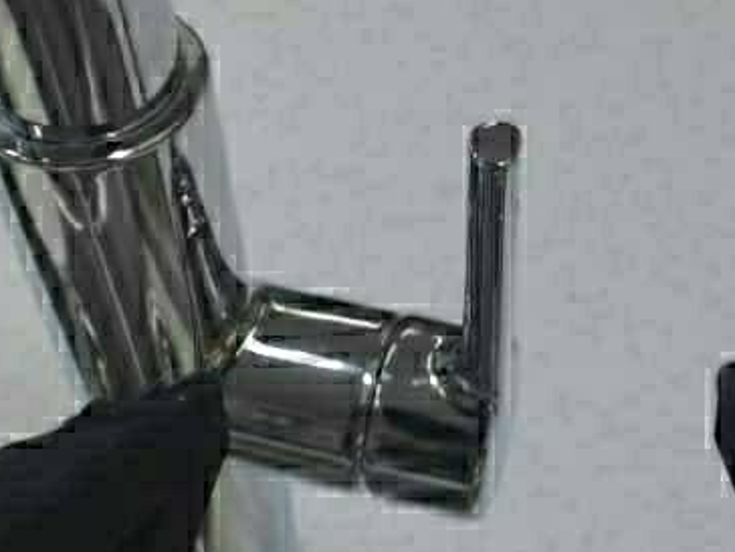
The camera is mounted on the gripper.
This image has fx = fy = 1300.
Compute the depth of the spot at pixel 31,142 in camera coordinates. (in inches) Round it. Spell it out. eight inches
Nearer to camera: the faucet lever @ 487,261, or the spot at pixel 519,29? the faucet lever @ 487,261
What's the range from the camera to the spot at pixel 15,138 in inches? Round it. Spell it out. eight inches
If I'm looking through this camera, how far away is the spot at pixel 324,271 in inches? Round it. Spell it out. twenty inches
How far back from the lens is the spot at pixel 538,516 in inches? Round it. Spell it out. seventeen inches
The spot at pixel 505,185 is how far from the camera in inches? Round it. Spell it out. eight inches
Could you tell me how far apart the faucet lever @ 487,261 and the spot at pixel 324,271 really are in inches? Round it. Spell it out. eleven inches
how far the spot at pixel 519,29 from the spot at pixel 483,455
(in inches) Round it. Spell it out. fifteen inches
